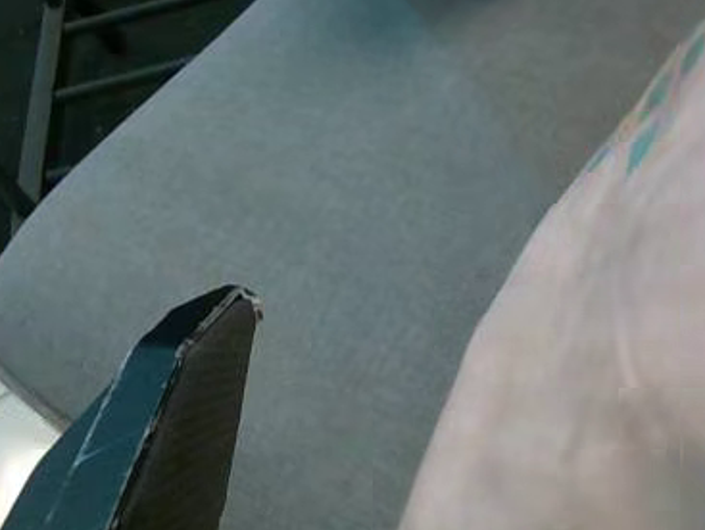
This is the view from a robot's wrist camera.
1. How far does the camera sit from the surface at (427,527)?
Roughly 23.5 centimeters.
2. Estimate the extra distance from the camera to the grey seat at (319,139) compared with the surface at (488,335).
Looks like 9.4 centimeters.
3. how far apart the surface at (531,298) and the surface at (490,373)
It's about 3.2 centimeters.
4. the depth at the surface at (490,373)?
25.9 centimeters from the camera.
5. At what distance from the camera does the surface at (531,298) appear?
I'd estimate 27.2 centimeters.
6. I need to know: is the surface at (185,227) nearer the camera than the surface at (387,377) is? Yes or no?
no
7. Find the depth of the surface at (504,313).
It's roughly 27.7 centimeters from the lens.
